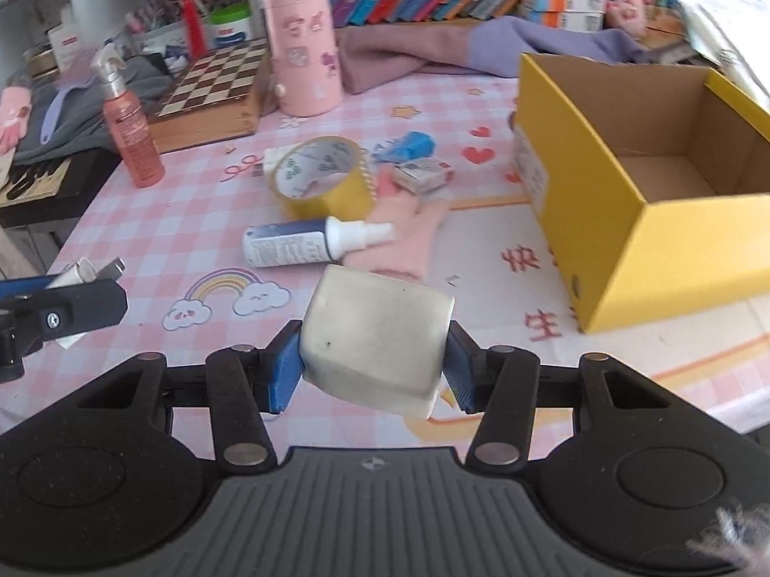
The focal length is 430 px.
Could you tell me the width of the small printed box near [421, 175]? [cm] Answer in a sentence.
Edge to edge, the small printed box near [421, 175] spans 3.5 centimetres.
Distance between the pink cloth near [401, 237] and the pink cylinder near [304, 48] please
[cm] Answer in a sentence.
Measured point to point, the pink cloth near [401, 237] and the pink cylinder near [304, 48] are 28.4 centimetres apart.
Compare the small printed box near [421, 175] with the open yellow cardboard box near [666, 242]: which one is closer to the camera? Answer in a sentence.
Of the small printed box near [421, 175] and the open yellow cardboard box near [666, 242], the camera is closer to the open yellow cardboard box.
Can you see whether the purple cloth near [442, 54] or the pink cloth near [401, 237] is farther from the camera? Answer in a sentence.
Depth comparison of the purple cloth near [442, 54] and the pink cloth near [401, 237]: the farther is the purple cloth.
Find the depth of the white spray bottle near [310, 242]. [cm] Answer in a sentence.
The image puts the white spray bottle near [310, 242] at a depth of 31.5 centimetres.
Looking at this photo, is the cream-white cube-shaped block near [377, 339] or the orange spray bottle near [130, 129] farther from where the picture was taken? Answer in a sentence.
Given the cream-white cube-shaped block near [377, 339] and the orange spray bottle near [130, 129], the farther one from the lens is the orange spray bottle.
